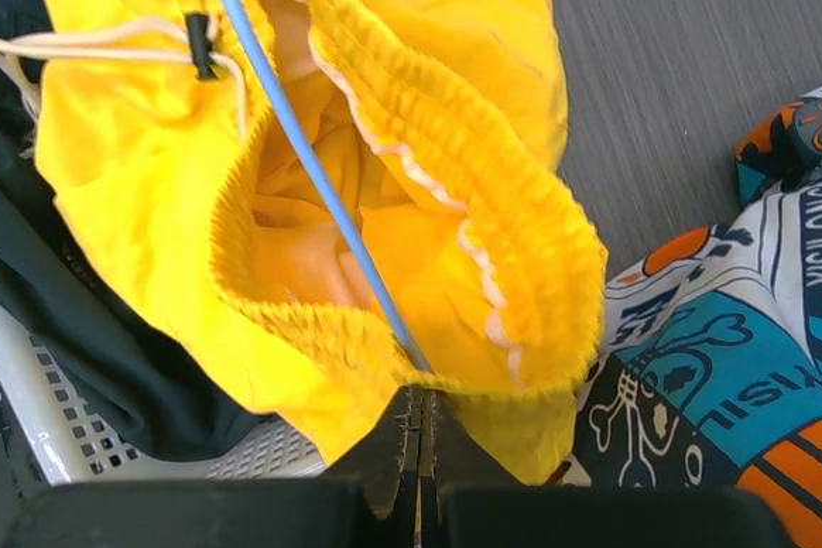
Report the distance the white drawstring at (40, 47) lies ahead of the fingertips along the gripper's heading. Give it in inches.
6.0 inches
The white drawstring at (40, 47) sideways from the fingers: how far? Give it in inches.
left by 6.3 inches
